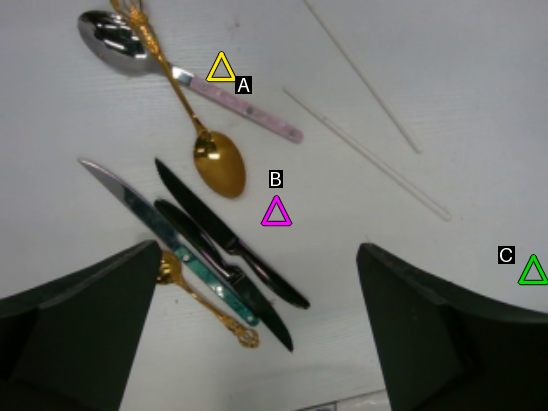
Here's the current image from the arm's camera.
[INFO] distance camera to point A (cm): 30.9
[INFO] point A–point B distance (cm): 14.6
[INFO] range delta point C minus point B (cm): 6.1
